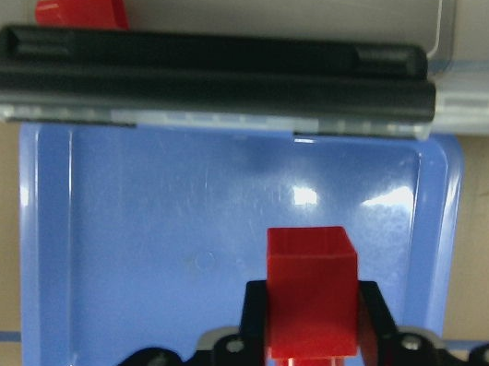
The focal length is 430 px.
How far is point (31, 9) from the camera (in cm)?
32.7
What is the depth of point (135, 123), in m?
0.18
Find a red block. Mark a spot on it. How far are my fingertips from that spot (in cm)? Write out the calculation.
Where the fingertips would meet: at (315, 303), depth ≈ 16.0 cm
Red block: at (312, 281), depth ≈ 14.3 cm
Ahead = object depth − fingertip depth = 14.3 − 16.0 = -1.7 cm
Right of the fingertips ≈ -0.2 cm
Down from the fingertips ≈ -1.4 cm
Straight-line distance = √(ahead² + right² + down²) = √((-1.7)² + (-0.2)² + (-1.4)²) = 2.2 cm
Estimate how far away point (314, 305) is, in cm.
14.3
